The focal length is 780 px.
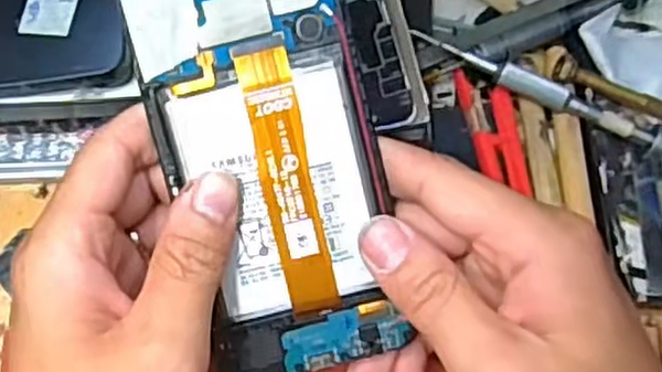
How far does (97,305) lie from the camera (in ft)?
0.783

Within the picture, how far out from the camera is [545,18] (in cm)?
38.2

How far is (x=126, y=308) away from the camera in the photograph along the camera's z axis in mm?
244

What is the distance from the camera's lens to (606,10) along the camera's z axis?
0.393m

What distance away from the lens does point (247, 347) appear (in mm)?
280

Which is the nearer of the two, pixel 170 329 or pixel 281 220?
pixel 170 329

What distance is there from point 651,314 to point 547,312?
0.136 metres

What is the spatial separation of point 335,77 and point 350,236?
5.5 centimetres

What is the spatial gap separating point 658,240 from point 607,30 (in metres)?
0.106

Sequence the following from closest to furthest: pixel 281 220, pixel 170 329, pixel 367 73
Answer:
1. pixel 170 329
2. pixel 281 220
3. pixel 367 73

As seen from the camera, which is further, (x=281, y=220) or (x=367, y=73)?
(x=367, y=73)

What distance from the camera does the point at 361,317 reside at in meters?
0.283

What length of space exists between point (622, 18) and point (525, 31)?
0.068 m

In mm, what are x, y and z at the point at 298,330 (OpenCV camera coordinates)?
(-12, 51, 282)

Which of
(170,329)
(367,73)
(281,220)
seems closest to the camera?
(170,329)

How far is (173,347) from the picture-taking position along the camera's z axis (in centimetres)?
23.2

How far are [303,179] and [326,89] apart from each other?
31mm

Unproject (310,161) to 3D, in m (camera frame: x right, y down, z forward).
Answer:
(-0.007, -0.008, 0.267)

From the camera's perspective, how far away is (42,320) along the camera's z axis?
0.760 ft

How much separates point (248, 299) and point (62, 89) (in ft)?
0.429

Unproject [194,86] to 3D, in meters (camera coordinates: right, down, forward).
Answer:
(-0.046, -0.033, 0.258)

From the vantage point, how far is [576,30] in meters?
0.383
